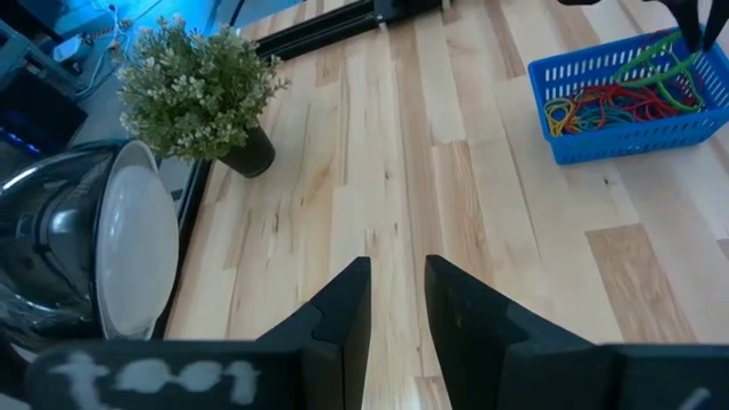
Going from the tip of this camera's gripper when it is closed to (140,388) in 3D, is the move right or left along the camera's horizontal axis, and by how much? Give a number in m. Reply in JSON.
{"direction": "left", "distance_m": 0.032}

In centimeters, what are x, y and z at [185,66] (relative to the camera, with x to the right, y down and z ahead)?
(-19.2, -15.0, 38.6)

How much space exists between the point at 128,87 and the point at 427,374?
0.430 meters

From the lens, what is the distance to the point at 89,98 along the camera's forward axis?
11.133 feet

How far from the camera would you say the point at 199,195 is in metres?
0.572

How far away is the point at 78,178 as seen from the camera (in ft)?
0.591

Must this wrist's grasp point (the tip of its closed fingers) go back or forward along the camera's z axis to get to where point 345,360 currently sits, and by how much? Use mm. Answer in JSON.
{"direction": "back", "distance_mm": 49}

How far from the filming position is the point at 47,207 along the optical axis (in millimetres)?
179

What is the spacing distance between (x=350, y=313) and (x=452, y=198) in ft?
1.168

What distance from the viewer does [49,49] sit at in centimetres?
384.1

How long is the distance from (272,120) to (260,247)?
0.241 m

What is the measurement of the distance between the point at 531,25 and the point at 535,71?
0.159 m

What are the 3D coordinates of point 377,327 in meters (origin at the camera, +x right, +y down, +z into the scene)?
(0.010, 0.118, 0.367)

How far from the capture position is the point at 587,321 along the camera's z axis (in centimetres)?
30.4

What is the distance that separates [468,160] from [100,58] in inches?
183.13

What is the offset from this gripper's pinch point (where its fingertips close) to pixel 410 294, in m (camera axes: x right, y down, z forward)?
(0.034, 0.067, 0.262)

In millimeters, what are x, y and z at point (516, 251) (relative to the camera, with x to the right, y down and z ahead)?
(144, 41, 355)

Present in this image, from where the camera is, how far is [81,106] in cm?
335.2

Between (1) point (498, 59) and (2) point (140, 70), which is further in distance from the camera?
(1) point (498, 59)

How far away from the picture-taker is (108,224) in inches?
6.63

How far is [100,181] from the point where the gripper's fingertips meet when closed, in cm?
15.6

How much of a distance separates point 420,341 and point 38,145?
368.1 centimetres

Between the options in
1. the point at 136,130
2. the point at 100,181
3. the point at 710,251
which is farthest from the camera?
the point at 136,130

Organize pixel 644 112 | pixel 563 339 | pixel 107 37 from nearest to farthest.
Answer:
pixel 563 339 → pixel 644 112 → pixel 107 37

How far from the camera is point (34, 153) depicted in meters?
2.878

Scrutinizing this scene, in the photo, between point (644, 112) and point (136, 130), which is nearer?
point (644, 112)

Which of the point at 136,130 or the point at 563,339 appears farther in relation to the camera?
the point at 136,130
